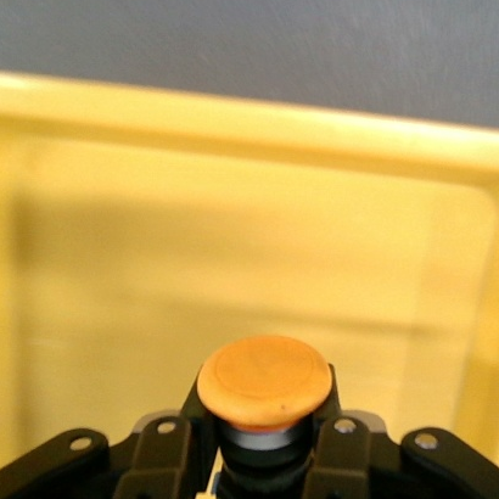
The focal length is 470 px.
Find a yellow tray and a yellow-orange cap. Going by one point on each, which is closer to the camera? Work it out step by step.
Yellow tray: at (99, 233), depth ≈ 21.4 cm
Yellow-orange cap: at (264, 381), depth ≈ 13.0 cm
Comparison: 13.0 < 21.4
Closer to the camera: yellow-orange cap
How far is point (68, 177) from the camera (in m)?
0.209
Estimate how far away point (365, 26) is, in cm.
20.0
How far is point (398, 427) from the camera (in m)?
0.237
